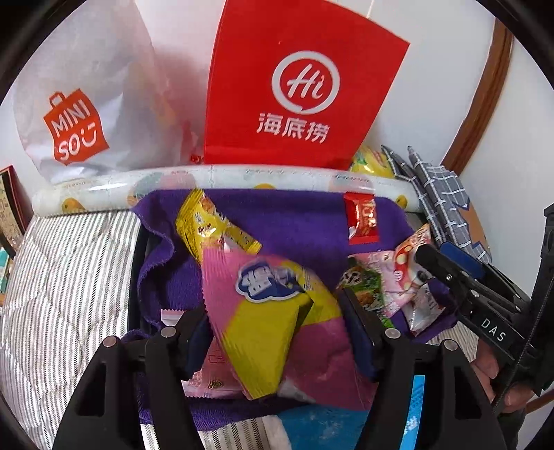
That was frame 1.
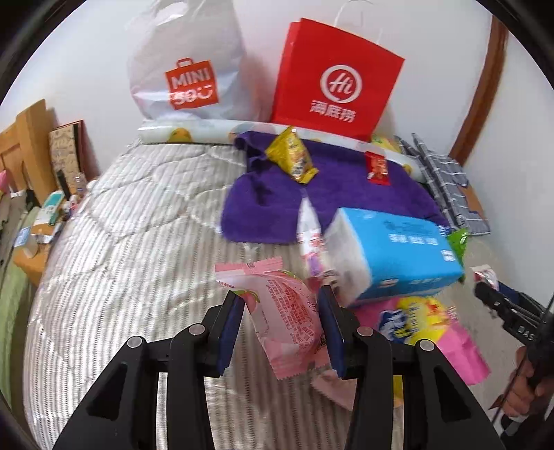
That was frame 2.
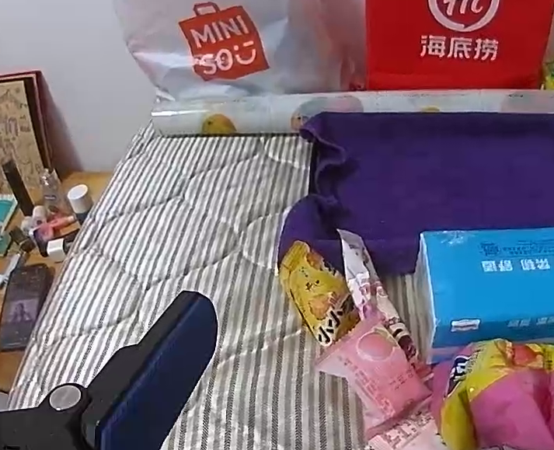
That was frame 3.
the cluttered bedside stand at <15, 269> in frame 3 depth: 67.2 cm.
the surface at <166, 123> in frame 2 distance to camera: 30.1 cm.
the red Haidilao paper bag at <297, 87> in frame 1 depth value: 20.7 cm.
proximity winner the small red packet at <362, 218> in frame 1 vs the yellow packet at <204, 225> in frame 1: The yellow packet.
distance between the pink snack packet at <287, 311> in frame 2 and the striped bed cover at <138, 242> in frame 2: 17.9 cm.
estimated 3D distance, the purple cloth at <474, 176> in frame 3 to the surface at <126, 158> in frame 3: 40.4 cm.
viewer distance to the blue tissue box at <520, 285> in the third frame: 28.7 cm.
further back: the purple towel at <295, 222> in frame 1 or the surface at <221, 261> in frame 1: The purple towel at <295, 222> in frame 1.
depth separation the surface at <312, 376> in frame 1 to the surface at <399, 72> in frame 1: 21.8 cm.
